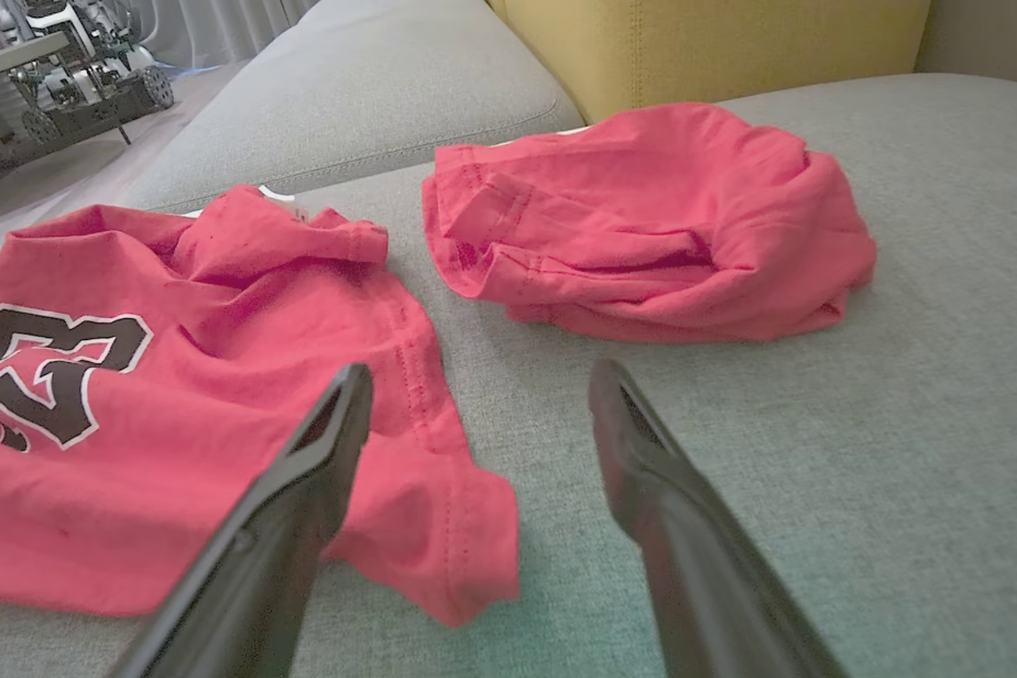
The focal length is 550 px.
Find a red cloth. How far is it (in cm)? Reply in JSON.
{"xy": [658, 228], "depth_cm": 19.3}
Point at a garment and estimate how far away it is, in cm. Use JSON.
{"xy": [17, 461], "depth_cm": 18.0}
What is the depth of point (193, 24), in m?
2.979
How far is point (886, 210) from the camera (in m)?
0.248
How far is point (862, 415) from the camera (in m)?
0.171
